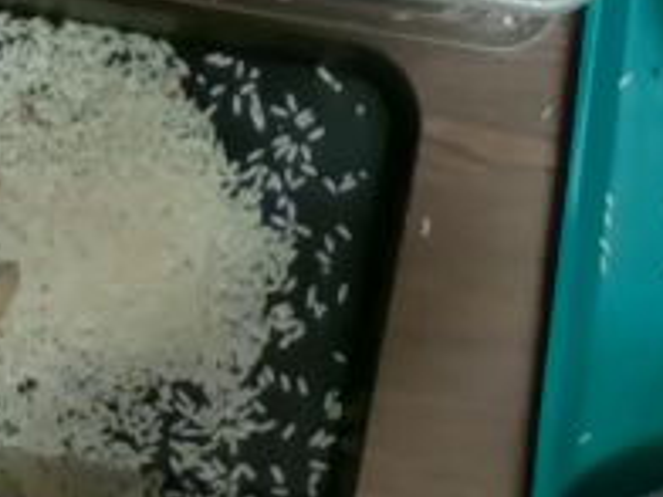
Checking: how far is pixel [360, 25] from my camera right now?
37.7 centimetres

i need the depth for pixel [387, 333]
38.8 centimetres

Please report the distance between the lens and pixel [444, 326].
38.6 centimetres

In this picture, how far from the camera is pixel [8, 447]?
39.8 centimetres

